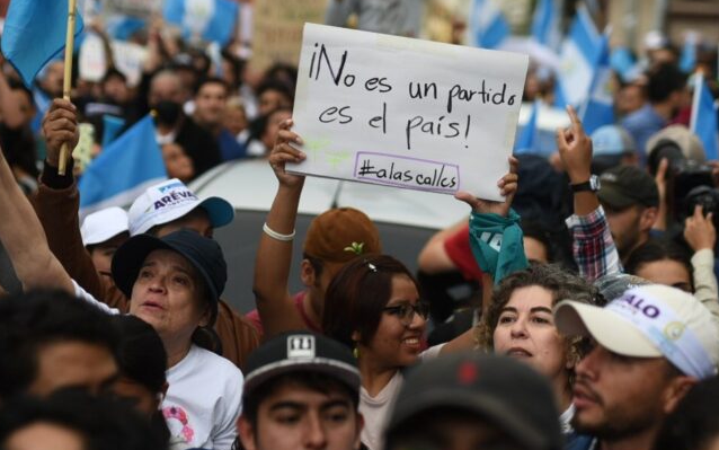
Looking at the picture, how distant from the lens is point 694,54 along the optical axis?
1958 cm

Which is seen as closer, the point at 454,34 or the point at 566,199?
the point at 566,199

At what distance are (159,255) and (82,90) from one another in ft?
33.8

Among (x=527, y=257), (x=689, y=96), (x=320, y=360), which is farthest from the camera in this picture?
(x=689, y=96)

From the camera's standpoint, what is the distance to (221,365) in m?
4.70

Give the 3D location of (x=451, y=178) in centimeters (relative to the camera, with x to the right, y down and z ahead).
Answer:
(34, -17, 542)

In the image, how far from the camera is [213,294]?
15.9 feet

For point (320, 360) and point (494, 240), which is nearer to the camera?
point (320, 360)

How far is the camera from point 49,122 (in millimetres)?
4980

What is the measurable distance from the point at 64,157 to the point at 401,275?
4.11 feet

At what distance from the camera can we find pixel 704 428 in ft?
10.5

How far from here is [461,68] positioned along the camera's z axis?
5.49 m

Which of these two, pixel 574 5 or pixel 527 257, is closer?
pixel 527 257

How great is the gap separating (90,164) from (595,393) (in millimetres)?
4911

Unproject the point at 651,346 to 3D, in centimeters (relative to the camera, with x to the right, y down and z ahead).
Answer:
(72, 30, 363)

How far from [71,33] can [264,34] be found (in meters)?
10.6

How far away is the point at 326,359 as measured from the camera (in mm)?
3454

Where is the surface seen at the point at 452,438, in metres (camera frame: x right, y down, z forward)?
(0.15, 0.34, 2.34)

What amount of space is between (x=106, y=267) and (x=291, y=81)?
29.1 ft

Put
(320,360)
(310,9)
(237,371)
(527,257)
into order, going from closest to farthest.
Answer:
(320,360)
(237,371)
(527,257)
(310,9)

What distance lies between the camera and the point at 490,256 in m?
5.20

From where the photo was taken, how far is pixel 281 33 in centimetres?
1596

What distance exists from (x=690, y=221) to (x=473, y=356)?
3416 millimetres
